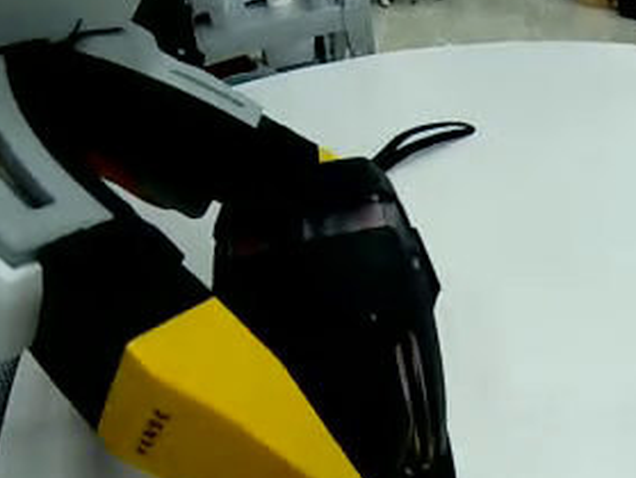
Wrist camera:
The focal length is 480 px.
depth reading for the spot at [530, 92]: 13 in.
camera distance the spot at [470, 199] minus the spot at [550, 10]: -125 in.
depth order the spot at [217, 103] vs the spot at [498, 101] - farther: The spot at [498, 101].
